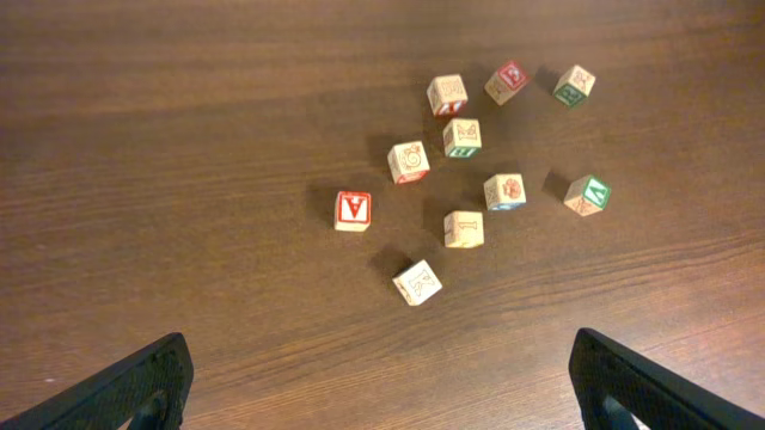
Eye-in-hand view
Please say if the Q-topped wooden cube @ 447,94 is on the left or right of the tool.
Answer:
right
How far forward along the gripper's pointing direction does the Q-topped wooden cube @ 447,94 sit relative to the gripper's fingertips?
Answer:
approx. 354 millimeters
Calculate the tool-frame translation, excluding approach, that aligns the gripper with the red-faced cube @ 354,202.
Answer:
left by 27 millimeters, then down by 74 millimeters
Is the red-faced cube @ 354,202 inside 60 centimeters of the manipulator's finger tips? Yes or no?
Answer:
yes
